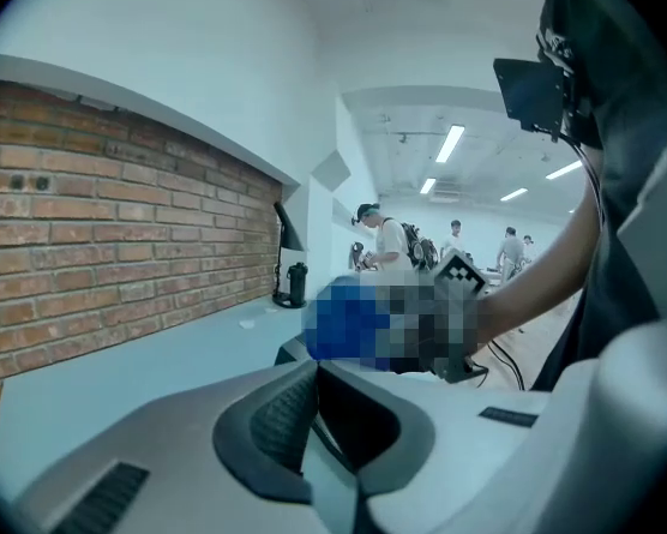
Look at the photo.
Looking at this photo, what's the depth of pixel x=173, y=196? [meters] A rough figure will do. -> 0.5
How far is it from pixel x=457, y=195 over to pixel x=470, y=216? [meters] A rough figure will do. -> 0.7
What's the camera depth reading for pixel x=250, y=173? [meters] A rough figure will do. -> 0.8
